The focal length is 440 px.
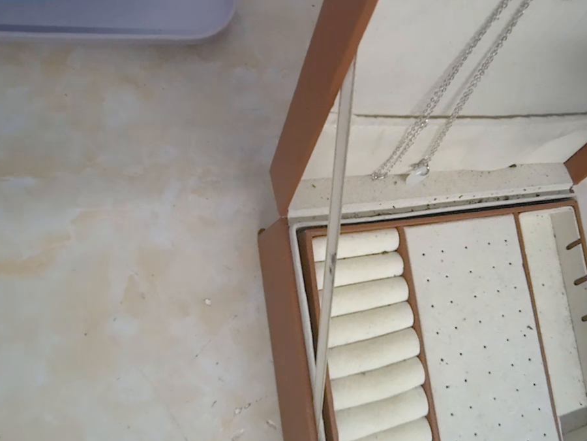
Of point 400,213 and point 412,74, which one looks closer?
point 412,74

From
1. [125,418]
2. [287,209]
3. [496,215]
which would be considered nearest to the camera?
[287,209]

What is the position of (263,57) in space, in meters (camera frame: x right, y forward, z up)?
(-0.020, 0.307, 0.106)

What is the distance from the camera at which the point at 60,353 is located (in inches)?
9.62

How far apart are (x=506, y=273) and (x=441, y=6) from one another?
0.179 metres

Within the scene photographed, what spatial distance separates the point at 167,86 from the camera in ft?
0.929

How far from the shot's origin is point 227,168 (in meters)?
0.287

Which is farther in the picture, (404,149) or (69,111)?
(69,111)

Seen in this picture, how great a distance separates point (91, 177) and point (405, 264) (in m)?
0.186

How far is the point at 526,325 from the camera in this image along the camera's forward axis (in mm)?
266

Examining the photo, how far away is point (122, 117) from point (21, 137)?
0.052m

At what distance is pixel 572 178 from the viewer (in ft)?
0.971

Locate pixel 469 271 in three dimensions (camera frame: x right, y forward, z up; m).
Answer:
(0.109, 0.260, -0.029)

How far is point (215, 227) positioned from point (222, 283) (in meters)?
0.033

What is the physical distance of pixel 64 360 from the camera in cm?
24.4

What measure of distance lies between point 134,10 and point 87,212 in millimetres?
122

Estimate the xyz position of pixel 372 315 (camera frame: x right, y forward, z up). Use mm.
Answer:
(43, 234, -48)

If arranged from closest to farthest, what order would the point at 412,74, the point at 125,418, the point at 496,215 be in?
the point at 412,74, the point at 125,418, the point at 496,215

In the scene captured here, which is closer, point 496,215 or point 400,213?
point 400,213

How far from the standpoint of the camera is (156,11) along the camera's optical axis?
0.936ft

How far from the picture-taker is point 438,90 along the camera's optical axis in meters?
0.191

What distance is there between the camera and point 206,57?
0.294m
